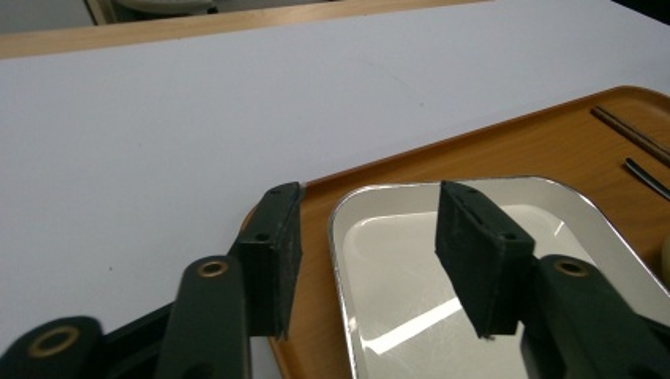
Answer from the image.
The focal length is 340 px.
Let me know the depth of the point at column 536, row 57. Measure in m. 0.355
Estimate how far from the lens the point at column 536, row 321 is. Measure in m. 0.067
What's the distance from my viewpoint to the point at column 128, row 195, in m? 0.194
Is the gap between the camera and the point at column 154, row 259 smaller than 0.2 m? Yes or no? Yes.
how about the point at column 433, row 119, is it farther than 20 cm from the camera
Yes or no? Yes.
